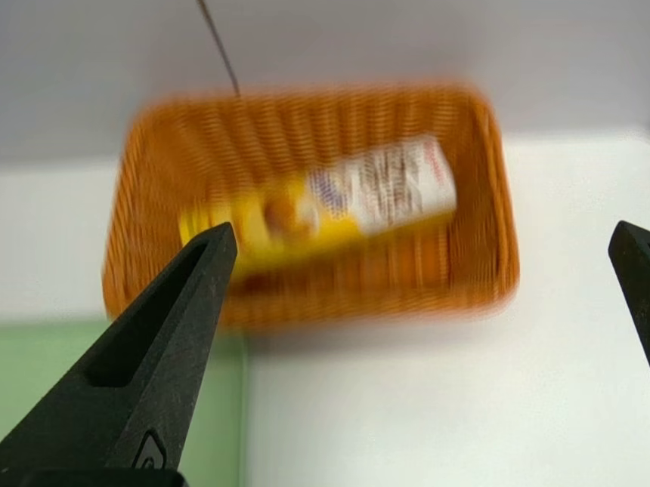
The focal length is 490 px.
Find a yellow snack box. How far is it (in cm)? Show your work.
Location: (342, 204)
Endpoints: (306, 173), (330, 251)
Span in the image = √((330 − 306)² + (251 − 173)²) = 82 px
True span ≈ 6.7 cm
Depth = focal length × true span ÷ span in the image = 490 × 6.7 ÷ 82 = 40.0 cm
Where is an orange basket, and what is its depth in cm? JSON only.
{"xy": [215, 147], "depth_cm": 44.6}
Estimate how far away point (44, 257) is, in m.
0.453
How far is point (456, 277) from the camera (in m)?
0.418
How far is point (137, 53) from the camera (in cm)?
36.6
